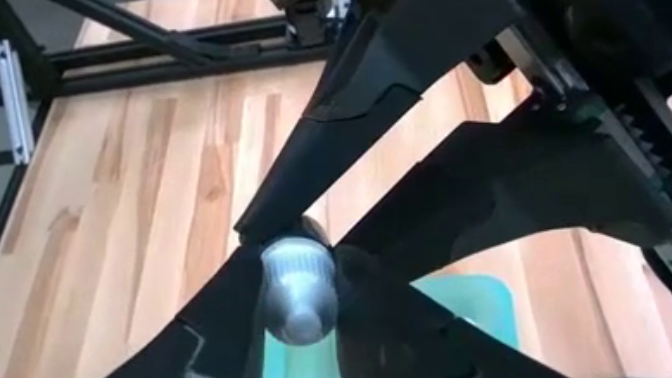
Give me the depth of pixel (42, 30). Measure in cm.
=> 73.6 cm
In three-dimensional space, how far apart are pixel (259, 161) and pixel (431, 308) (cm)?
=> 53.3 cm
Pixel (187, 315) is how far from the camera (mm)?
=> 73 mm
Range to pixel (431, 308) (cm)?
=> 8.3 cm
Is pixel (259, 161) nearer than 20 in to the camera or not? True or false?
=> False
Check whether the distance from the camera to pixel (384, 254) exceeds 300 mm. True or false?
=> False
